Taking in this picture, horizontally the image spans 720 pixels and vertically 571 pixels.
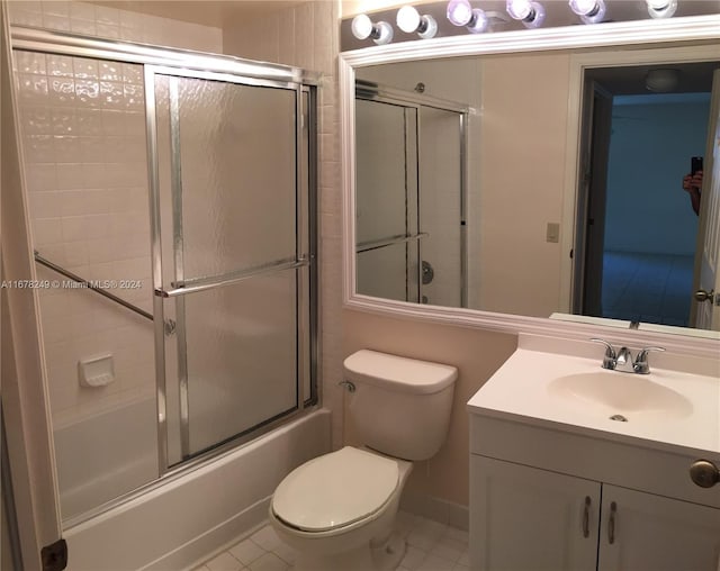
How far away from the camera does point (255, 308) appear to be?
2512 mm

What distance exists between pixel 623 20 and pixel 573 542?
1.49m

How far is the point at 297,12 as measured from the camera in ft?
8.20

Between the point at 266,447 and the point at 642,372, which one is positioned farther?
the point at 266,447

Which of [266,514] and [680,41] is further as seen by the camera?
[266,514]

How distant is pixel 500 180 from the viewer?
2145mm

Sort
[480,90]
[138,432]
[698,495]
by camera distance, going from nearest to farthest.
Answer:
1. [698,495]
2. [480,90]
3. [138,432]

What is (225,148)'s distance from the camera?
7.54 feet

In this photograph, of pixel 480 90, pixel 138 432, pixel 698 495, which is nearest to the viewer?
pixel 698 495

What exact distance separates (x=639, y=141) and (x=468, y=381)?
1002 millimetres

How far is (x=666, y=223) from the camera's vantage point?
1849 mm

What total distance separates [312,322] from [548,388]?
1151 millimetres

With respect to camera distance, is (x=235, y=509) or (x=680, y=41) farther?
(x=235, y=509)

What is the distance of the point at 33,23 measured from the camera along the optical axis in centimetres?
224

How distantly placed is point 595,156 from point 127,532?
1924 mm

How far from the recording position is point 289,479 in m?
2.06

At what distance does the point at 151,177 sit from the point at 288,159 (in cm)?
65

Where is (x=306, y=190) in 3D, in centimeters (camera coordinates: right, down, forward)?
(-22, -39, 255)

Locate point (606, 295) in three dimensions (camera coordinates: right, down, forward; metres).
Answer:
(0.79, 0.03, 1.99)

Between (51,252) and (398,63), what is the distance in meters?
1.49

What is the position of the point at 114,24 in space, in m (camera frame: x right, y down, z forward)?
(-0.98, -1.04, 2.47)

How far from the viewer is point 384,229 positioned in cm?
247

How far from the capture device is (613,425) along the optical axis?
1.54 meters
